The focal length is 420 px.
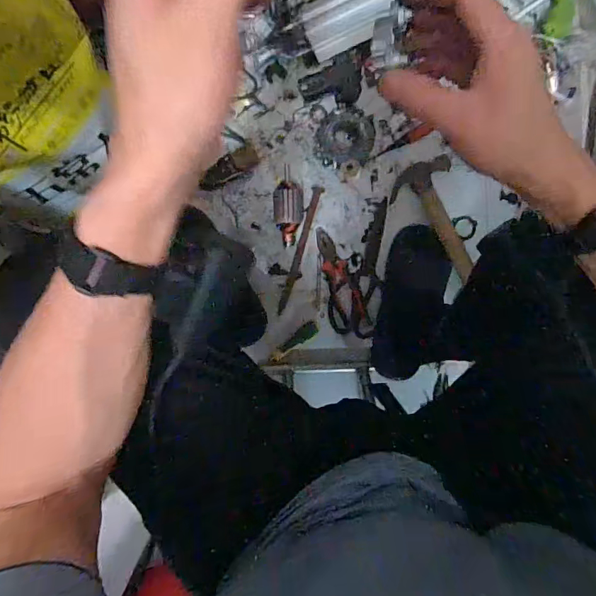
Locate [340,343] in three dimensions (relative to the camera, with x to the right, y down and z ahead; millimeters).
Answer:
(80, 81, 804)

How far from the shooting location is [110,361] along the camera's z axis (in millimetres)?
256

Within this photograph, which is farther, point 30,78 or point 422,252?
point 422,252

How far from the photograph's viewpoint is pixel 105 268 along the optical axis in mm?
219

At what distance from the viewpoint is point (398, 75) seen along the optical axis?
0.25 metres

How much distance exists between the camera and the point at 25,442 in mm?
261

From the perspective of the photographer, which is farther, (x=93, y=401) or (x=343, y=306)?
(x=343, y=306)

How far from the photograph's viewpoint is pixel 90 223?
0.21 m

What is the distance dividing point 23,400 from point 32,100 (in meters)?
0.31

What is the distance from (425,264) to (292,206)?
270 mm

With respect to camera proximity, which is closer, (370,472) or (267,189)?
(370,472)

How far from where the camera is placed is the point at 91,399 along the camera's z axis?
0.26 m

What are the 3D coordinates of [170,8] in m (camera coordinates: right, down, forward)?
(-0.053, -0.121, 0.162)

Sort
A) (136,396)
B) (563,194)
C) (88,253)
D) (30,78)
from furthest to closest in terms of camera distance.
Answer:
(30,78)
(136,396)
(563,194)
(88,253)

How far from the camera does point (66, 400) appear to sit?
0.26m

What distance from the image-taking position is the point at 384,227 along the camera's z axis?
0.78 metres

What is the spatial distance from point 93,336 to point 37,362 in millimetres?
33

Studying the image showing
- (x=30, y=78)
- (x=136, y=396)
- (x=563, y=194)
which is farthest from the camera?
(x=30, y=78)

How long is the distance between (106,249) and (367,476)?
0.32 meters

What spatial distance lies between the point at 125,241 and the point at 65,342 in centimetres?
7.2

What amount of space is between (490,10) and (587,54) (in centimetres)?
65.5

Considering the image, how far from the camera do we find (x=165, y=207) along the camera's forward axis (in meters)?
0.21

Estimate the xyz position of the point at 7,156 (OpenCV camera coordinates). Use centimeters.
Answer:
(-29.7, -14.5, 41.5)
